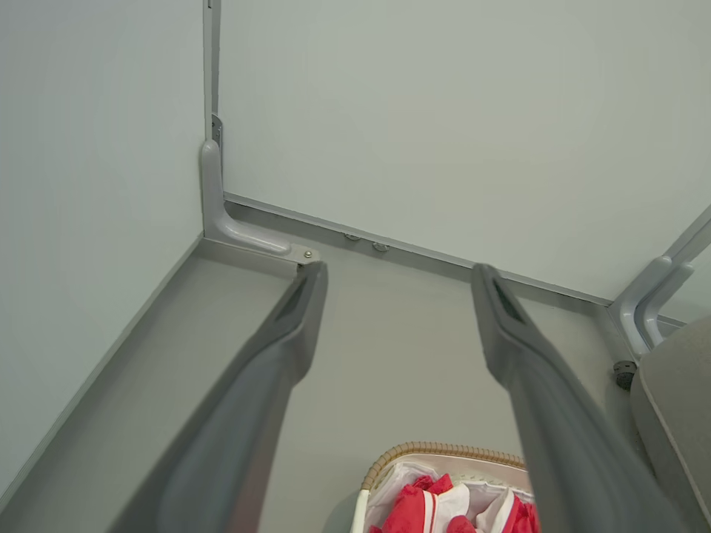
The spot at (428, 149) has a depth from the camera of 64.1 cm.
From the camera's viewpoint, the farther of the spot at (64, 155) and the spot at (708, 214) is the spot at (708, 214).
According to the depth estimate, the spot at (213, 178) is 59.3 cm from the camera.
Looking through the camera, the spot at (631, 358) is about 79.1 cm away.
